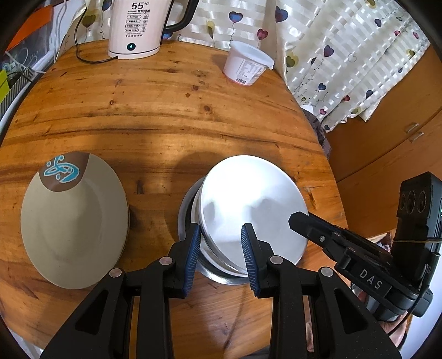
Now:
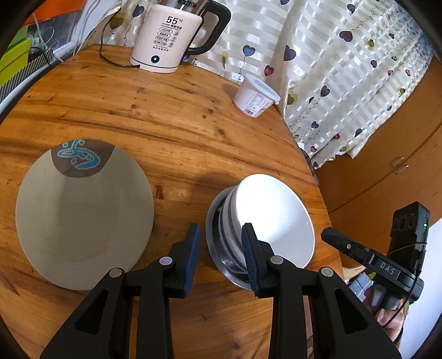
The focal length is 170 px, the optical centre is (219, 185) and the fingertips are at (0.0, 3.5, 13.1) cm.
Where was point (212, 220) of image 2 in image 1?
[187, 209]
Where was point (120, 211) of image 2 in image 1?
[101, 216]
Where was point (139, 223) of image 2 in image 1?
[116, 225]
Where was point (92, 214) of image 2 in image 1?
[80, 221]
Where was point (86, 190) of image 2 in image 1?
[72, 201]
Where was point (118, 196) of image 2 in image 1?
[97, 201]
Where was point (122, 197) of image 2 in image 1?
[100, 202]
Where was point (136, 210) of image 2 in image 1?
[113, 212]
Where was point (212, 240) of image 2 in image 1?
[183, 229]
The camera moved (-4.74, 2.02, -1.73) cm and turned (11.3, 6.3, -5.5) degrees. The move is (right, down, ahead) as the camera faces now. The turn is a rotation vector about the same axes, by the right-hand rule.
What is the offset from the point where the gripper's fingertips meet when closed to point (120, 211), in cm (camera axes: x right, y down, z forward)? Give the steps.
In image 1: (101, 216)
Lens distortion: too large to triangulate
Depth ≈ 13.5 cm
Right of the camera ≈ -9.1 cm
Down from the camera ≈ 2.4 cm
From the fingertips = (right, down, depth) − fingertips = (-9.1, 2.4, 13.5) − (0.0, 3.5, 13.1) = (-9.1, -1.1, 0.4) cm
Is that point where the fingertips would close? no
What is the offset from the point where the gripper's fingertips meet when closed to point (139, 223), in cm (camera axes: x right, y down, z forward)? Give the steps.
In image 1: (116, 225)
Lens distortion: too large to triangulate
Depth ≈ 13.5 cm
Right of the camera ≈ -7.1 cm
Down from the camera ≈ 3.4 cm
From the fingertips = (right, down, depth) − fingertips = (-7.1, 3.4, 13.5) − (0.0, 3.5, 13.1) = (-7.1, -0.1, 0.4) cm
Is that point where the fingertips would close? no
